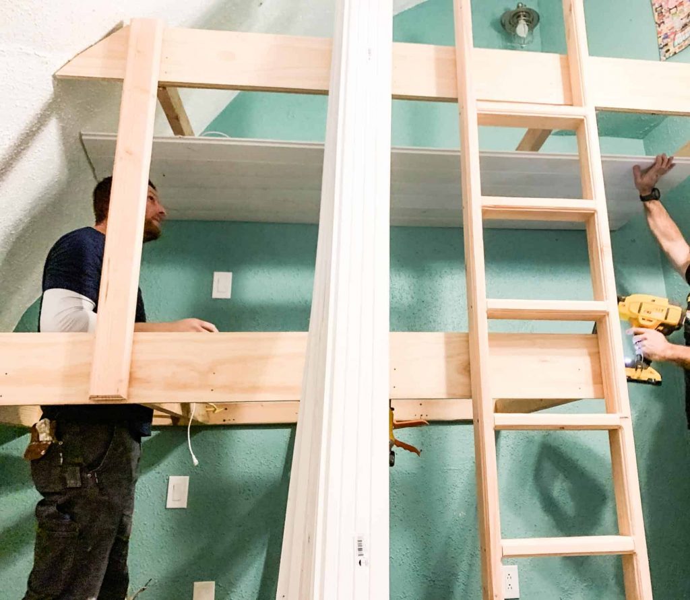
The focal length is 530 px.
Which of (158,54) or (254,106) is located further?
(254,106)

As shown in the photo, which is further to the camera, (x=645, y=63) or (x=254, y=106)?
(x=254, y=106)

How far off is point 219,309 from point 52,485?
1168mm

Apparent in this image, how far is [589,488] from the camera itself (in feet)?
7.73

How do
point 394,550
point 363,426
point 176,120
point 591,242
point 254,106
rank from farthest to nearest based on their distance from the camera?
point 254,106 > point 394,550 > point 176,120 > point 591,242 > point 363,426

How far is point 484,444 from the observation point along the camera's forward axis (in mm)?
1186

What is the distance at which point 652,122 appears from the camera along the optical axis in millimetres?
2572

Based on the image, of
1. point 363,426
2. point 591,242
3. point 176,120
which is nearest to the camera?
point 363,426

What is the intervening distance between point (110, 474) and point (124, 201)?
71 cm

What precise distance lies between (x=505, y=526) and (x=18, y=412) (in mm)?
1970

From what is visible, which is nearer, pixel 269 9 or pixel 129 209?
pixel 129 209

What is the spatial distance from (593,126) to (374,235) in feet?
2.55

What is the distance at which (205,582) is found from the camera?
2.15 m

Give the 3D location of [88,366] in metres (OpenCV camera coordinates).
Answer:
(-0.58, 0.15, 1.21)

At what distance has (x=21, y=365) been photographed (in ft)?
3.95

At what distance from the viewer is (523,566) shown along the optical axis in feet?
7.48

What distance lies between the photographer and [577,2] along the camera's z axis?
153 cm

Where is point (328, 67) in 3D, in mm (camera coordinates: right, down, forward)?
(-46, -644, 1480)

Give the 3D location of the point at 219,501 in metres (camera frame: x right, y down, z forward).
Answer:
(-0.53, 0.84, 2.23)

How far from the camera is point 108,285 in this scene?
1233 millimetres

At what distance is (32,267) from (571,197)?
218 centimetres

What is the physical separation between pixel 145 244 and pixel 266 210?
570mm

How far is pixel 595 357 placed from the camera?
1.30m
